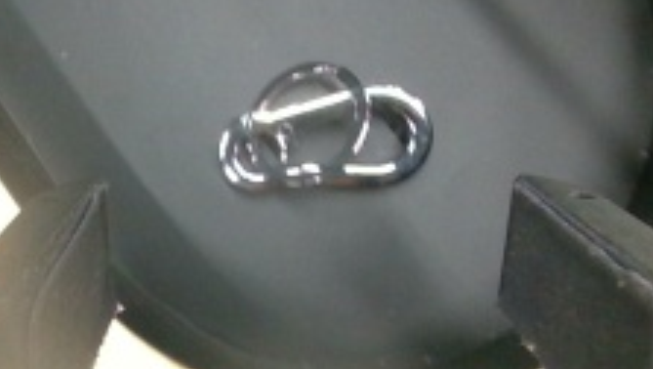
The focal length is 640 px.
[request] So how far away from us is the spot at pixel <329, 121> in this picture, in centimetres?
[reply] 15.6 cm
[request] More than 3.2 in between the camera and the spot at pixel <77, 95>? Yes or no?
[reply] yes
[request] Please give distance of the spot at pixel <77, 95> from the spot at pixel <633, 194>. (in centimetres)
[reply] 13.5 cm
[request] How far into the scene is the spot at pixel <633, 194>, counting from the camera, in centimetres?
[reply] 15.8 cm
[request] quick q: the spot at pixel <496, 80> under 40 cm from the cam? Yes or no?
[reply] yes
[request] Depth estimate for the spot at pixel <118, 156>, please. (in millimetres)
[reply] 151 mm
